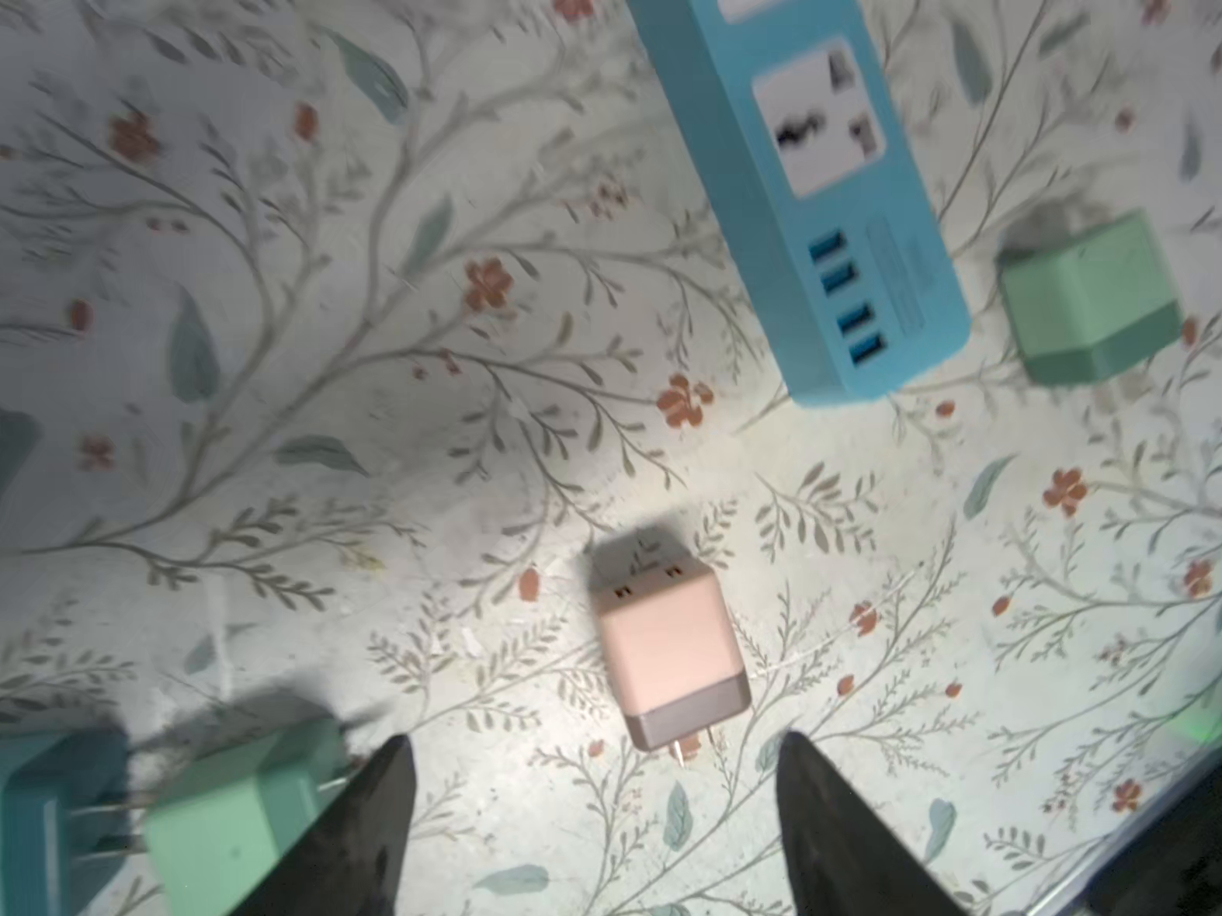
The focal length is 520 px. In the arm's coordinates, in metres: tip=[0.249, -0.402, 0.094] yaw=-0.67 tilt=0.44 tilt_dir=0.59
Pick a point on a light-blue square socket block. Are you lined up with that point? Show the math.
Light-blue square socket block: at (772, 75)
Where the gripper would land: (553, 610)
Gap right in the image ≈ 0.062 m
Gap up in the image ≈ 0.152 m
Image right, in the arm's axes = (cos(yaw), sin(yaw)) = (cos(-0.67), sin(-0.67)) = (0.784, -0.621)
Image up, in the arm's axes = (-sin(yaw), cos(yaw)) = (0.621, 0.784)
Move = gap right × image right + gap up × image up = 0.062 × (0.784, -0.621) + 0.152 × (0.621, 0.784) = (0.143, 0.081) m
Goal = tip + move = (0.249, -0.402) + (0.143, 0.081) = (0.392, -0.321) m
Distance to move = √(0.143² + 0.081²) = 0.164 m
Lined up (within 0.02 m)? 0.164 ≥ 0.02, so no
